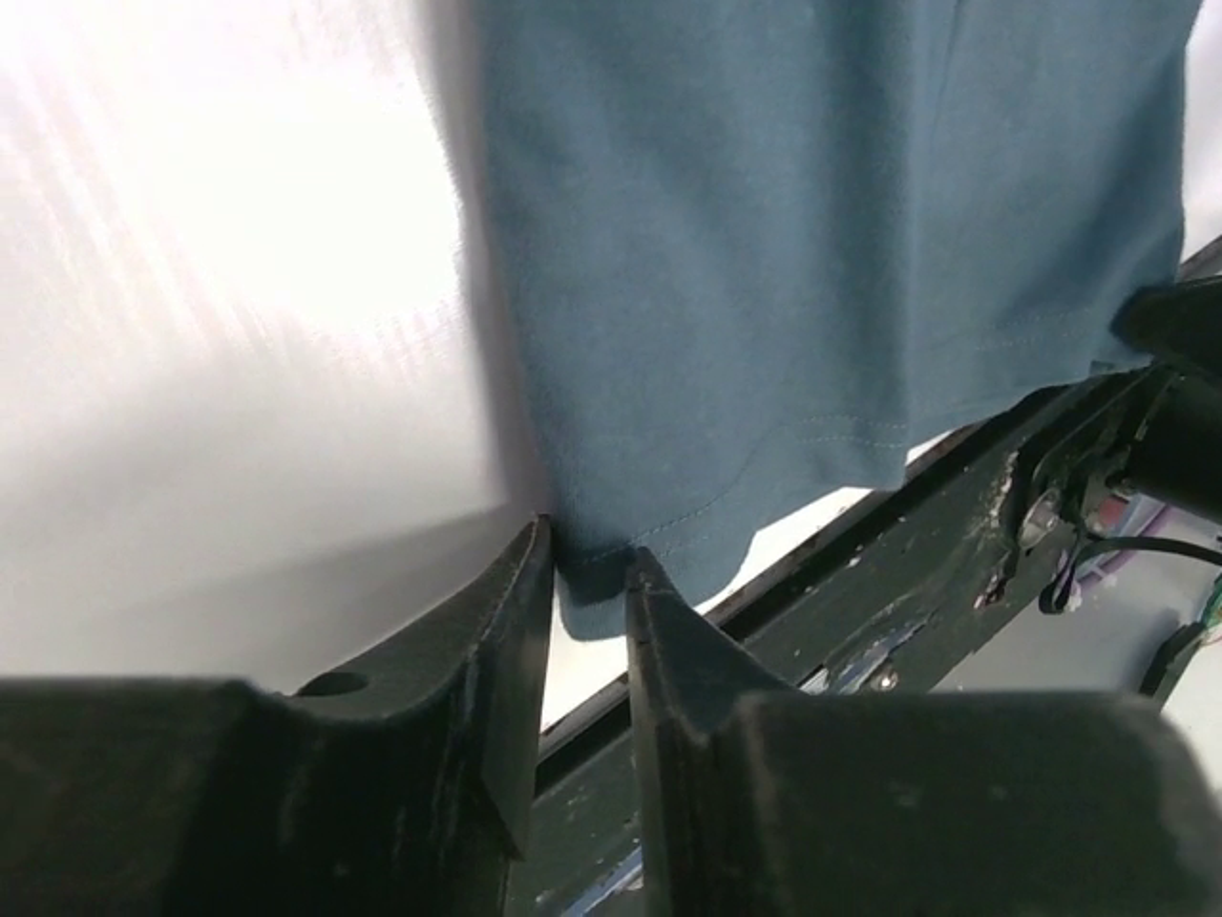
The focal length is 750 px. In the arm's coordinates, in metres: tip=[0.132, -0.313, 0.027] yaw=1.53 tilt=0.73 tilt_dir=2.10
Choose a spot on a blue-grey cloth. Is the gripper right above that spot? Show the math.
Blue-grey cloth: at (808, 234)
Where the gripper would land: (577, 556)
Gap right in the picture ≈ 0.059 m
Gap up in the picture ≈ 0.055 m
Picture right, in the arm's axes = (cos(yaw), sin(yaw)) = (cos(1.53), sin(1.53)) = (0.041, 0.999)
Picture up, in the arm's axes = (-sin(yaw), cos(yaw)) = (-0.999, 0.041)
Move = gap right × picture right + gap up × picture up = 0.059 × (0.041, 0.999) + 0.055 × (-0.999, 0.041) = (-0.053, 0.061) m
Goal = tip + move = (0.132, -0.313) + (-0.053, 0.061) = (0.079, -0.252) m
Length of the move = √((-0.053)² + 0.061²) = 0.081 m
Lined up (within 0.02 m)? 0.081 ≥ 0.02, so no
